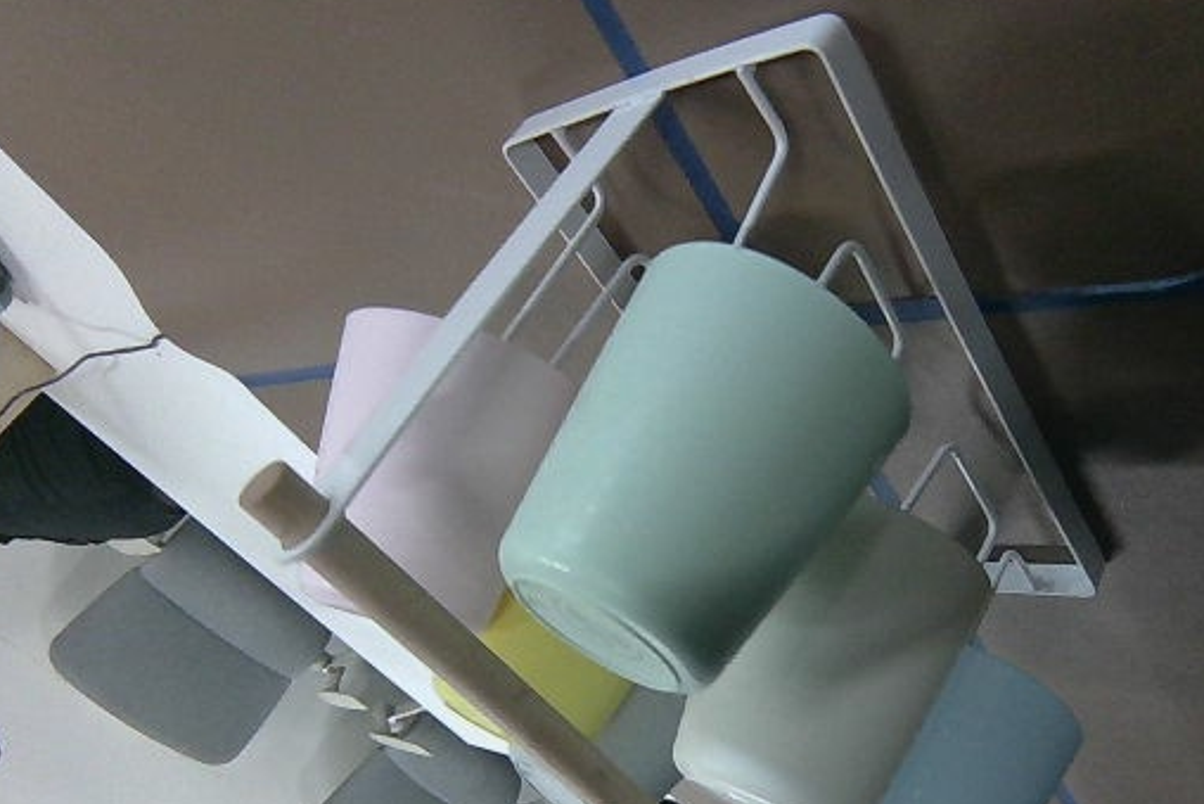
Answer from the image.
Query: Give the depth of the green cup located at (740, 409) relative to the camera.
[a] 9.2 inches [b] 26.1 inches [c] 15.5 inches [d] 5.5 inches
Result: [a]
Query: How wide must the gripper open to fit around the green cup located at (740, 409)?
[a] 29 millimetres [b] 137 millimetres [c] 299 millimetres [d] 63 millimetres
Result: [d]
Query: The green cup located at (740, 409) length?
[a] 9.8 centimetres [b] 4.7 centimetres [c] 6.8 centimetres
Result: [a]
